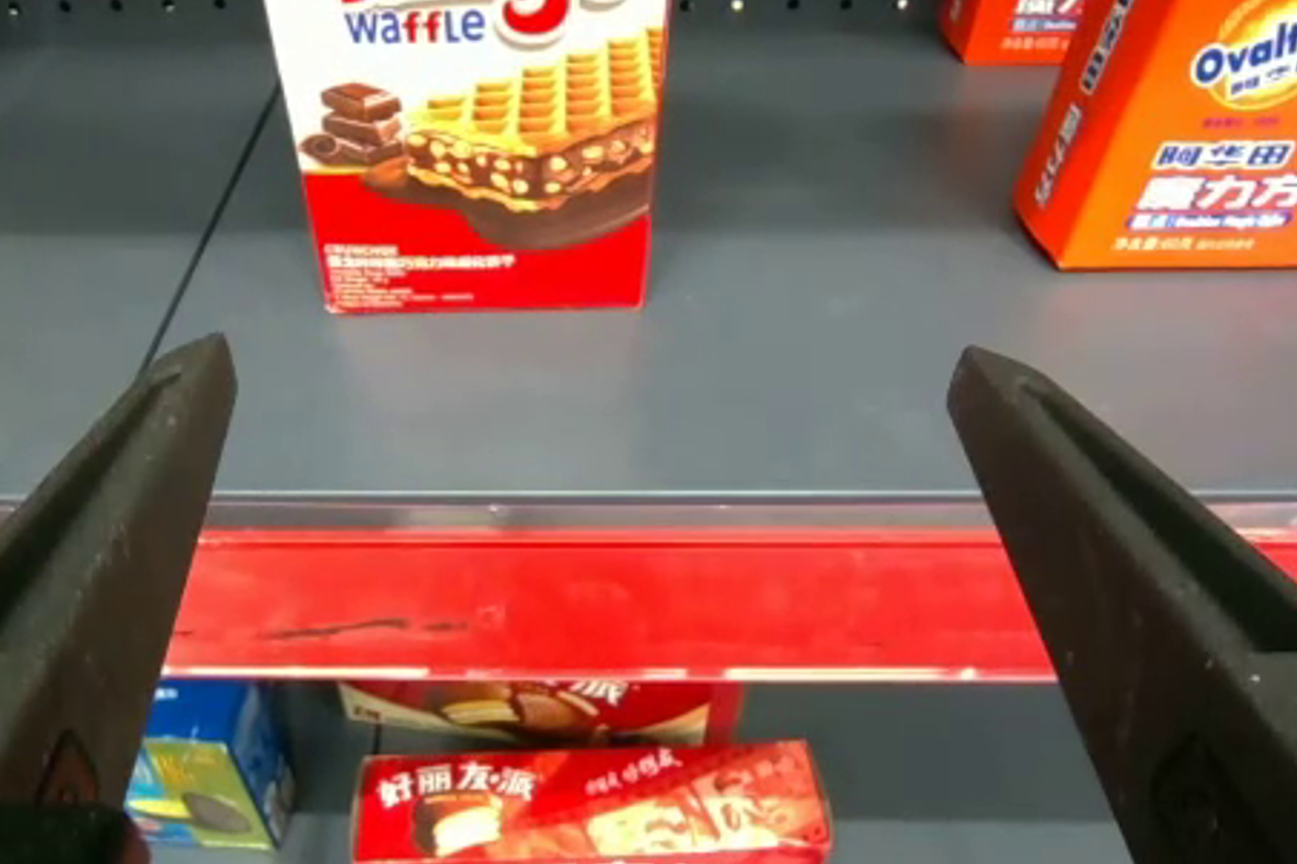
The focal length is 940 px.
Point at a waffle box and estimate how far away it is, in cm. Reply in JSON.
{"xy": [460, 84], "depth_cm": 24.9}
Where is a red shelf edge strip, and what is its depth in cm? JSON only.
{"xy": [566, 601], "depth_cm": 24.0}
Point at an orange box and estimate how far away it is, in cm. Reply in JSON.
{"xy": [1241, 84], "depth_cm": 25.9}
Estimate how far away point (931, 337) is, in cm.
28.0
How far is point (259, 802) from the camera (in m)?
0.542
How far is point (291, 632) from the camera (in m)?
0.246
